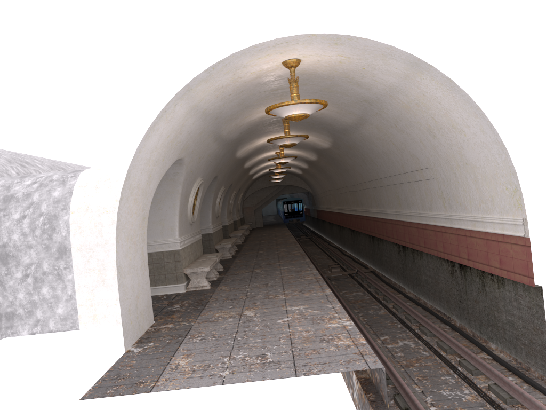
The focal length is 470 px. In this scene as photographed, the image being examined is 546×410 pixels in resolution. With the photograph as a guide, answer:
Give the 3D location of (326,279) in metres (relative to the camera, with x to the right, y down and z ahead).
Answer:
(1.69, 2.37, 15.10)

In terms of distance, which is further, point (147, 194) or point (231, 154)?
point (231, 154)

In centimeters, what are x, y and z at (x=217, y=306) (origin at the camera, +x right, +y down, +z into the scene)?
(-102, 188, 873)

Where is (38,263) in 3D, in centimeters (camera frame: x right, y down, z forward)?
(-398, 100, 801)

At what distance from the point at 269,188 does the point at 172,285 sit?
25726 mm

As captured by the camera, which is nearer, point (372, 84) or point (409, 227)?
point (372, 84)

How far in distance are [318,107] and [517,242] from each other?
3.52m

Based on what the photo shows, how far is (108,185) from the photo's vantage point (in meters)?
8.38

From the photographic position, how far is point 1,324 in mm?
7966

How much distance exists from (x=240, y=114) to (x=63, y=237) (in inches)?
175

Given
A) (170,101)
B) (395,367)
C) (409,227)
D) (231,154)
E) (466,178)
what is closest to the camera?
(170,101)

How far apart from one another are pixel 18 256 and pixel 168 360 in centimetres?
388

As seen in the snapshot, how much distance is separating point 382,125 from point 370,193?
19.3ft

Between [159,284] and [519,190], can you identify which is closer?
[519,190]

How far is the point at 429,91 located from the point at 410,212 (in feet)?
16.6

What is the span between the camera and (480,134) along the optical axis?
270 inches

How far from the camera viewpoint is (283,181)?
35290 mm

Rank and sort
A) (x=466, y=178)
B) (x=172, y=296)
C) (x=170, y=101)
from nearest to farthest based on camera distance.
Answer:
1. (x=170, y=101)
2. (x=466, y=178)
3. (x=172, y=296)

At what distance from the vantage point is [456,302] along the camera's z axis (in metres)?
9.60

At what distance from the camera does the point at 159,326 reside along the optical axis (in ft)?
25.2

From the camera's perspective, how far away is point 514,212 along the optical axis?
6695 mm

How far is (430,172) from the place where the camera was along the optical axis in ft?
31.4

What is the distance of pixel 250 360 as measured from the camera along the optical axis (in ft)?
18.1
